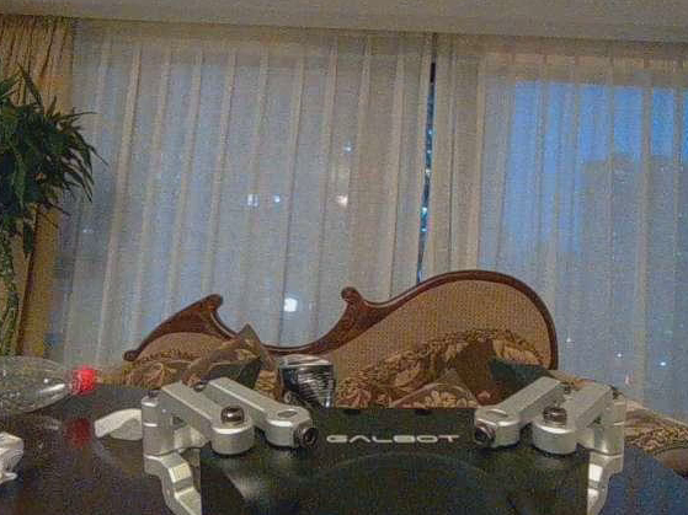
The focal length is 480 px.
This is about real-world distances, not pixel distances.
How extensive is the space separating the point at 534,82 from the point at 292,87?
4.397 feet

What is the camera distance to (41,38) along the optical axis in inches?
106.71

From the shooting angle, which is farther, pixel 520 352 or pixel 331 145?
pixel 331 145

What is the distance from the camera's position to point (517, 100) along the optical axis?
8.572 feet

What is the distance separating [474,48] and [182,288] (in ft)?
6.90

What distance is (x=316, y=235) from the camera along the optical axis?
8.668ft

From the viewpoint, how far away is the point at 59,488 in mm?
376

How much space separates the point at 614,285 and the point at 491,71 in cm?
132.6

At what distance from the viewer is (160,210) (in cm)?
272.8

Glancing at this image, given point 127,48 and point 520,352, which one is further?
point 127,48

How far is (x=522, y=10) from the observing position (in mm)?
2154

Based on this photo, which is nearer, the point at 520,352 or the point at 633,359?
the point at 520,352

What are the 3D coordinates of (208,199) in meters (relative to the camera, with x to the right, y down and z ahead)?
(-0.757, -0.324, 2.710)

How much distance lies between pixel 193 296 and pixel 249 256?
380 mm

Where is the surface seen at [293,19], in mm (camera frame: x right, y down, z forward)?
(-257, -1220, 2448)

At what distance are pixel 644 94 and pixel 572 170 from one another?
0.57 m

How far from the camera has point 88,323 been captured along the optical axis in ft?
8.86

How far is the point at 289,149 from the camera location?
2.68m

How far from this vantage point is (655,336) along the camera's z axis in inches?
94.42

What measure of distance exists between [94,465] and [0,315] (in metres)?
2.10

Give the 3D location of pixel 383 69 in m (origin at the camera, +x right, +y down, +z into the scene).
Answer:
(0.219, -1.043, 2.652)
